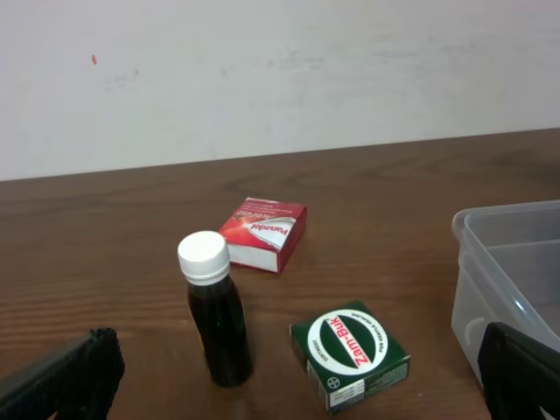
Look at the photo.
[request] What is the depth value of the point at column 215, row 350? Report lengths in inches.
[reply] It's 9.8 inches away.
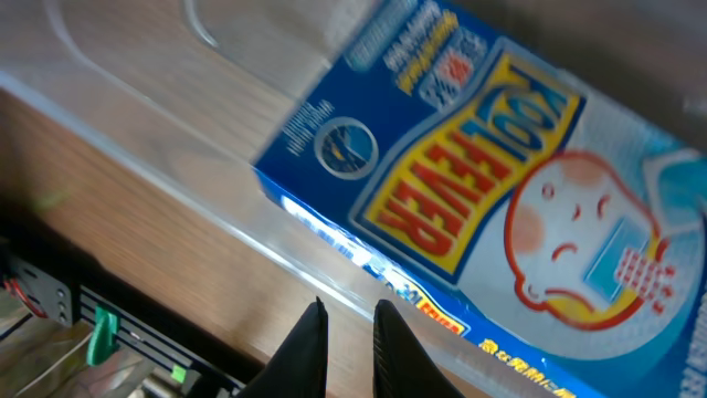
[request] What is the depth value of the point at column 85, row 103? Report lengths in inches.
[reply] It's 9.9 inches away.
